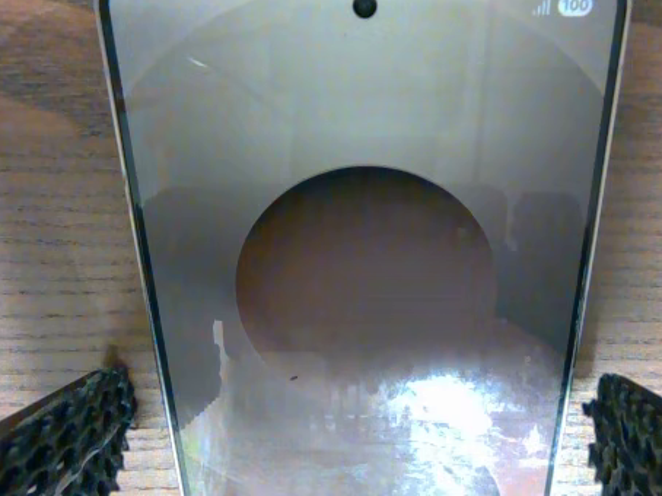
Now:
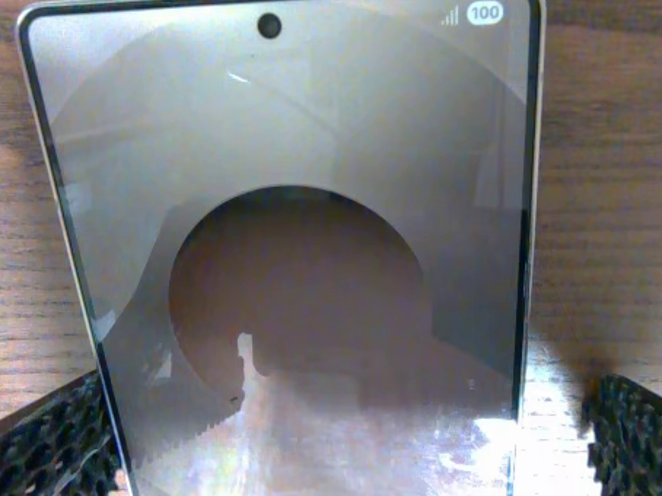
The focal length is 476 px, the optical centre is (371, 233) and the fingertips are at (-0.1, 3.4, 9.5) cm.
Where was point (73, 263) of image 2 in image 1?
[136, 234]
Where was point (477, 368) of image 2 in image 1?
[534, 346]
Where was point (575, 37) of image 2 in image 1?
[641, 33]
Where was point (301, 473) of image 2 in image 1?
[355, 450]
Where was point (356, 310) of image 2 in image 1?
[427, 287]
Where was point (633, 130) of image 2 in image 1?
out of view
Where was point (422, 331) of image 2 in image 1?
[484, 310]
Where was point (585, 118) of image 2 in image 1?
[641, 112]
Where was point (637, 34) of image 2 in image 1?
out of view
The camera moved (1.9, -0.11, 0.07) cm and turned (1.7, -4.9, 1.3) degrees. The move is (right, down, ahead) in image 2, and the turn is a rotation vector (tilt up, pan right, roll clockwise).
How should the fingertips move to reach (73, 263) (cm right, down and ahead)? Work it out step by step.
In image 1: (136, 234)
Lens distortion: small
With the camera's turn undone = (136, 234) rotated by (-1.7, 4.9, -1.3) degrees = (185, 253)
Parallax in x = 185 - 73 = 112 px
Pixels from centre = 185 - 371 = -186 px
Depth = (focal length * move right - pixels from centre * move ahead) / parallax = (476 * 1.9 - (-186) * 0.07) / 112 = (904.4 - (-13.02)) / 112 = 917.42 / 112 = 8.2 cm
Right of the camera = (x - centre x) * depth / focal length = (73 - 371) * 8.2 / 476 = -5.1 cm
Down from the camera = (y - centre y) * depth / focal length = (263 - 233) * 8.2 / 476 = 0.5 cm
Offset = (right, down, depth) - fingertips = (-5.1, 0.5, 8.2) - (-0.1, 3.4, 9.5) = (-5.0, -2.9, -1.3) cm
Between the fingers? no
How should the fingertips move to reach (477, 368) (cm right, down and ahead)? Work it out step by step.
In image 1: (534, 346)
Lens distortion: small
With the camera's turn undone = (534, 346) rotated by (-1.7, 4.9, -1.3) degrees = (585, 361)
Parallax in x = 585 - 477 = 108 px
Pixels from centre = 585 - 371 = 214 px
Depth = (focal length * move right - pixels from centre * move ahead) / parallax = (476 * 1.9 - 214 * 0.07) / 108 = (904.4 - 14.98) / 108 = 889.42 / 108 = 8.2 cm
Right of the camera = (x - centre x) * depth / focal length = (477 - 371) * 8.2 / 476 = 1.8 cm
Down from the camera = (y - centre y) * depth / focal length = (368 - 233) * 8.2 / 476 = 2.3 cm
Offset = (right, down, depth) - fingertips = (1.8, 2.3, 8.2) - (-0.1, 3.4, 9.5) = (1.9, -1.1, -1.3) cm
Between the fingers? maybe
